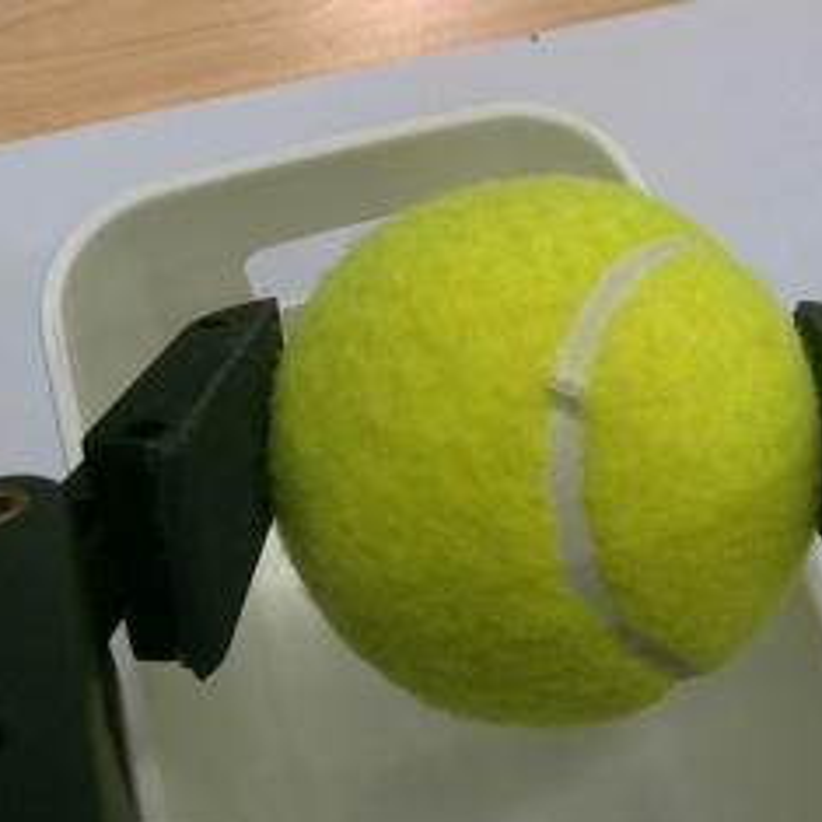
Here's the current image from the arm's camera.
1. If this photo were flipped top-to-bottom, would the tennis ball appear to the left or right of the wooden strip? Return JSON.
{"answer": "right"}
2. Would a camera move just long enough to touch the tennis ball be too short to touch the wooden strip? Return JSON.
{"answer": "yes"}
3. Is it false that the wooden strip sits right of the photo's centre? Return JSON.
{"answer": "yes"}
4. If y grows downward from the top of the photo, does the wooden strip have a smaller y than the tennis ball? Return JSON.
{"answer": "yes"}
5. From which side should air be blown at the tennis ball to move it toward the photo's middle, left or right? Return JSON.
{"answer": "right"}
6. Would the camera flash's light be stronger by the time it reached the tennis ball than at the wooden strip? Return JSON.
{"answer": "yes"}
